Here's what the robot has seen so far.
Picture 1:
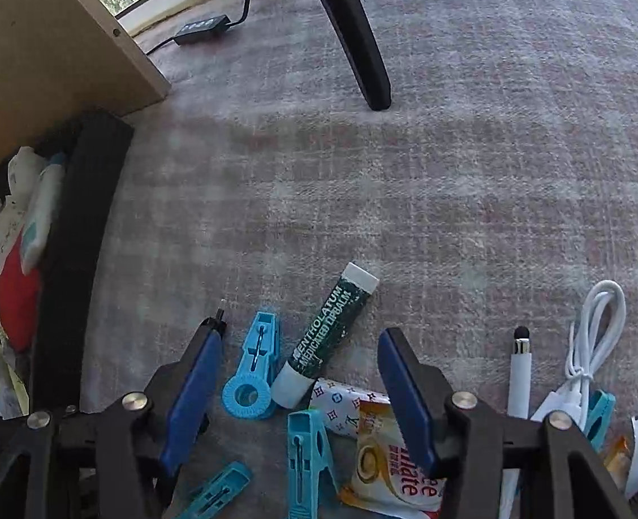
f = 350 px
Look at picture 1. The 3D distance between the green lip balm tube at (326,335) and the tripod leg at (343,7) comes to 0.153 metres.
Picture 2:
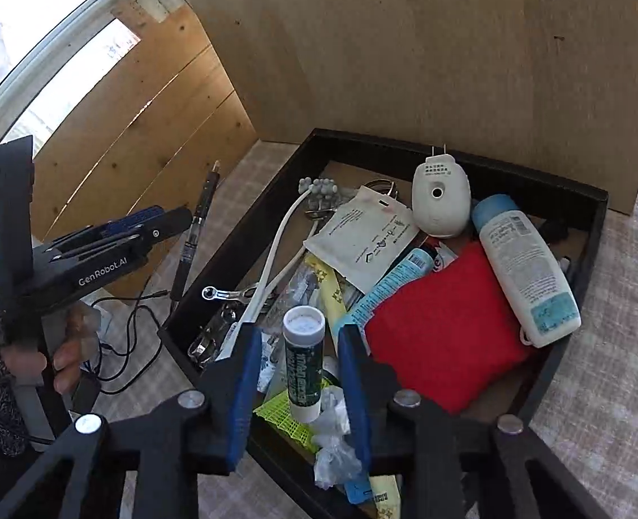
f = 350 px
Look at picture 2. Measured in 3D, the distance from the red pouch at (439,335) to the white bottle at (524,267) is 0.077 metres.
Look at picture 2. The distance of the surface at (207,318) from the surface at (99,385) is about 0.247 metres.
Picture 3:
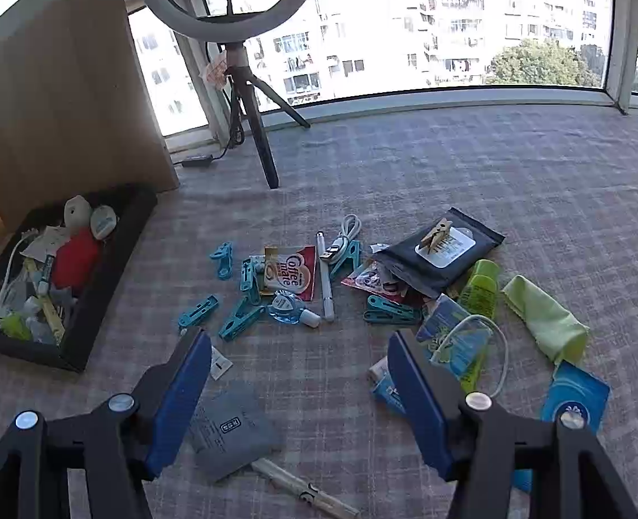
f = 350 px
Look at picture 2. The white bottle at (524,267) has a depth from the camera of 0.214 metres.
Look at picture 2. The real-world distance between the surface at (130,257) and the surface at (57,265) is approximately 0.047 metres.
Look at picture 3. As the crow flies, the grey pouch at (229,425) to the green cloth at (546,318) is 0.311 metres.
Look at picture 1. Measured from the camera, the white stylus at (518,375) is 0.117 metres away.
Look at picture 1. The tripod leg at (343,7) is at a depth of 0.135 metres.
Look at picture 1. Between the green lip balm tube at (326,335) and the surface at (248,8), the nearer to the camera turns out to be the green lip balm tube at (326,335).
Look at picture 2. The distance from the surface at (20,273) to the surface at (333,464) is 0.240 metres.
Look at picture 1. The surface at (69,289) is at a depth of 0.216 metres.
